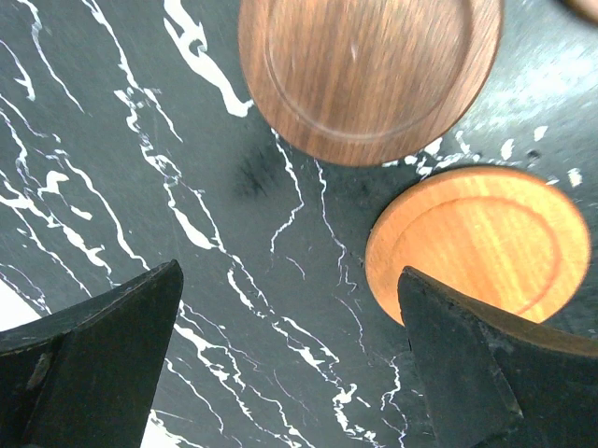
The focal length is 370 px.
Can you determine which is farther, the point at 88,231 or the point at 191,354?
the point at 191,354

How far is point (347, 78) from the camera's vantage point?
5.22 inches

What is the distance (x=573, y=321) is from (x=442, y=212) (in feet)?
0.294

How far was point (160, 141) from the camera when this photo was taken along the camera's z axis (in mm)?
166

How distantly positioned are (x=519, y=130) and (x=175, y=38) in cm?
13.7

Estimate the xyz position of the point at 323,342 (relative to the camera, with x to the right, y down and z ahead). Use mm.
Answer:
(18, 66, 209)

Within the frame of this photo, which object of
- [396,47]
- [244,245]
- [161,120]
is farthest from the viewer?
[244,245]

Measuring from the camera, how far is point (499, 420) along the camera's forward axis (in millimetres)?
75

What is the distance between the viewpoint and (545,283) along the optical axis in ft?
0.513

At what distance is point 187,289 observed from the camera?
209 mm

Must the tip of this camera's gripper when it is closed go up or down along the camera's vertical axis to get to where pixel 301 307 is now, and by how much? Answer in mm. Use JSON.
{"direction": "down", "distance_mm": 25}

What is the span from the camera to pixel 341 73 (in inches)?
5.20

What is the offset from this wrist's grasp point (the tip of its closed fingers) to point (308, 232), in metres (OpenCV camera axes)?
(0.010, -0.016, 0.026)

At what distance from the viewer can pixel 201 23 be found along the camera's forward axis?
0.139 m

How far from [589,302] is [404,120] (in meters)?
0.123

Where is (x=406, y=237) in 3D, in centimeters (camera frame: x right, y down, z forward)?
(5.0, 0.5, 15.9)

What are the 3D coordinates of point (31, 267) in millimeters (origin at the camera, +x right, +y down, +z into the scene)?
(-162, 26, 225)

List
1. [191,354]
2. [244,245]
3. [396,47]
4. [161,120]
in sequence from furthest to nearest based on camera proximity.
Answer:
[191,354]
[244,245]
[161,120]
[396,47]

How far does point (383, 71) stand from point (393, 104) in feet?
0.040

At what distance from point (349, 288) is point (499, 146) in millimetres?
93

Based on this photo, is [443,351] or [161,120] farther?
[161,120]

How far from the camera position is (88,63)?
15.5 cm

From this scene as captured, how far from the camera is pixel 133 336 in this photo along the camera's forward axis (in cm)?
10.6

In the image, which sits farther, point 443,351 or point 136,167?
point 136,167

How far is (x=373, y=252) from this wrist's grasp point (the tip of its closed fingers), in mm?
42

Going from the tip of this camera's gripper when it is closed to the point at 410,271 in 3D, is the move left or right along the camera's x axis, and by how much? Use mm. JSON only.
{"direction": "right", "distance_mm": 45}

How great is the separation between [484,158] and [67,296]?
24.7 cm
